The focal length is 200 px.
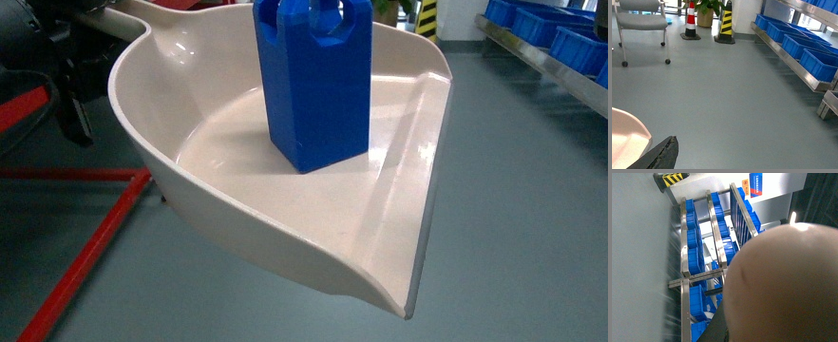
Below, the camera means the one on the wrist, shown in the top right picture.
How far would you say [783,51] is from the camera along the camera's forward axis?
2468 millimetres

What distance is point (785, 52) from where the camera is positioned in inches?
95.67

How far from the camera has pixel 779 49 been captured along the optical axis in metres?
2.56

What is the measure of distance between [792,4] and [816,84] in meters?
1.01

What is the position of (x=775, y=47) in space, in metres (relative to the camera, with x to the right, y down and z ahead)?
(0.664, -0.492, 2.655)

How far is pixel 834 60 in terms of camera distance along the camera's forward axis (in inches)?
89.35

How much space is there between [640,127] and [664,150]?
18.1 cm

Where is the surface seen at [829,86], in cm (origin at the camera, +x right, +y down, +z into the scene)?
(98.9, 2.1, 185.7)

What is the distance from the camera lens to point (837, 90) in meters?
1.77

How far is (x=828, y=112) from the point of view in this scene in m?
1.90

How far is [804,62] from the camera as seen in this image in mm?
2088

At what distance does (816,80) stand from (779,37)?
1.01 m

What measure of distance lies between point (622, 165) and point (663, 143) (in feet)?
0.52

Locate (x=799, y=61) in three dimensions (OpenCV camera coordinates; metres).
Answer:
(0.813, -0.248, 2.175)

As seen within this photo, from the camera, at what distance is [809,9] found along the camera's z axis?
1979mm

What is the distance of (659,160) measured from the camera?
0.08 metres
